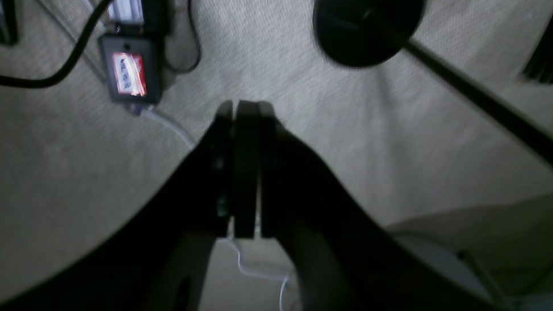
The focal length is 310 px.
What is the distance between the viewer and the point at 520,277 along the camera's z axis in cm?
150.4

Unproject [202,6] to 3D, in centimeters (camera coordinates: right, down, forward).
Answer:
(-14.0, -28.3, 57.7)

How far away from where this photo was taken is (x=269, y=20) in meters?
0.613

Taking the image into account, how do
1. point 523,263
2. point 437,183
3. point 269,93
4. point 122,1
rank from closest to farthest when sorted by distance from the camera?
point 122,1, point 269,93, point 437,183, point 523,263

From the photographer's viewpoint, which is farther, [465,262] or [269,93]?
[465,262]

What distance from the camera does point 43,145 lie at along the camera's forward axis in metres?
0.712

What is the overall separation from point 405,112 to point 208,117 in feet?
1.606

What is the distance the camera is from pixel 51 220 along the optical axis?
87.1cm

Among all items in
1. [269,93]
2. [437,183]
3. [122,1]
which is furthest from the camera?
[437,183]

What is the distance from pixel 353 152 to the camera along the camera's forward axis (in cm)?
87.2

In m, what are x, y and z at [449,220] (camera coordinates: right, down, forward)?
(0.597, 0.226, 1.135)

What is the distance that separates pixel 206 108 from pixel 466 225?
3.325 ft

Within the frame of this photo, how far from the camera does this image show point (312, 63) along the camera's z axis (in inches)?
27.02

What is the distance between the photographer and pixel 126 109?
2.230 feet

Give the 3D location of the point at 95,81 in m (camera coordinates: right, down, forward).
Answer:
(-0.389, -0.159, 0.635)

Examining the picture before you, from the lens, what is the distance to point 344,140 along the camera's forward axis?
838 mm

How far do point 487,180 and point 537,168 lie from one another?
0.149m

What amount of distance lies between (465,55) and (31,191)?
114.1cm

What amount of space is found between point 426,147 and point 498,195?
0.398 metres

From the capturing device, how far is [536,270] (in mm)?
1481

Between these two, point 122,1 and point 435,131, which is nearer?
point 122,1

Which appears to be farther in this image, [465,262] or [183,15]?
[465,262]

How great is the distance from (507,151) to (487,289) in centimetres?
66.3
